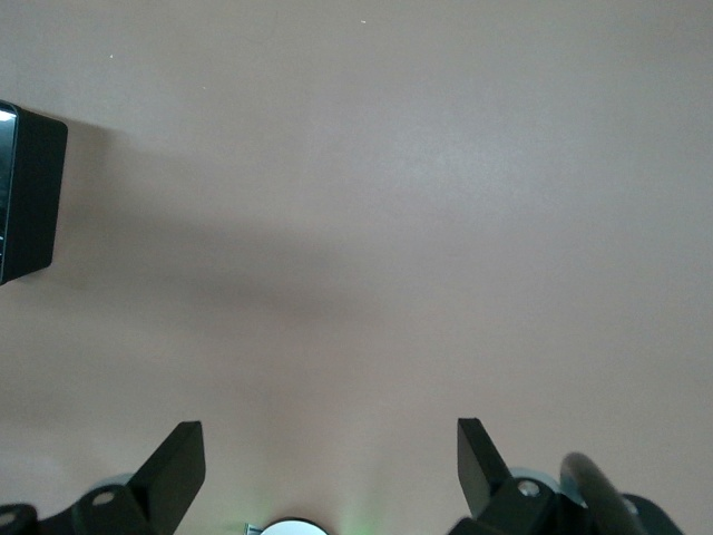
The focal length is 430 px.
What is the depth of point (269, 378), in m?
0.688
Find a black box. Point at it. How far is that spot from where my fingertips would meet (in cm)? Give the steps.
Where the fingertips would meet: at (330, 426), depth ≈ 16.4 cm
Black box: at (33, 139), depth ≈ 55.5 cm
Ahead = object depth - fingertip depth = 55.5 - 16.4 = 39.1 cm
Right of the fingertips ≈ -41.2 cm
Down from the fingertips ≈ -22.8 cm
Total distance = sqrt(ahead^2 + right^2 + down^2) = sqrt(39.1^2 + (-41.2)^2 + (-22.8)^2) = 61.2 cm
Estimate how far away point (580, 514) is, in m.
0.101
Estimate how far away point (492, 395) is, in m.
0.674
